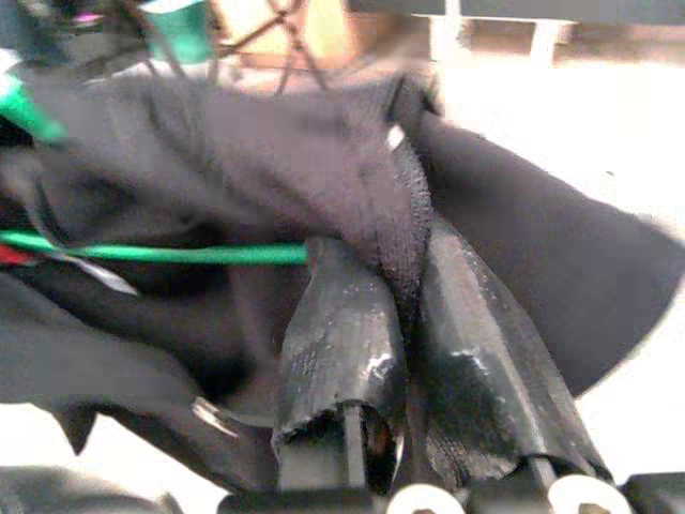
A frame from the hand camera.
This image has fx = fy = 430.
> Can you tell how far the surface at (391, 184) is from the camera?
Approx. 2.7 in
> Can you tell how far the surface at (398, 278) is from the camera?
Approx. 2.5 in
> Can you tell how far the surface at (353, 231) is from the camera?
Approx. 2.6 in
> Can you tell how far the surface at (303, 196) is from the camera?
Approx. 2.9 in
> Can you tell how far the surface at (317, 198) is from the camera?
Approx. 2.8 in
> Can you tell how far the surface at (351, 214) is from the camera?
Approx. 2.7 in
